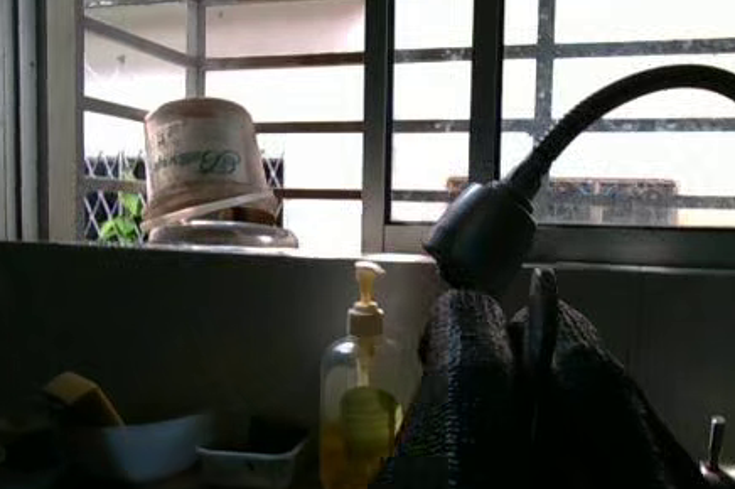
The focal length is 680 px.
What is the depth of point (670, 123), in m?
0.62
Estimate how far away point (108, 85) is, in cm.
93.6
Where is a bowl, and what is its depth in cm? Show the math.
Location: (147, 452)
Opposite edges: (69, 458), (195, 445)
Span in pixels = √((195 - 69)² + (458 - 445)²) = 127 px
Physical span ≈ 9.6 cm
Depth = focal length × physical span / span in pixels = 680 × 9.6 / 127 = 51.4 cm
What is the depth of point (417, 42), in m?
0.68
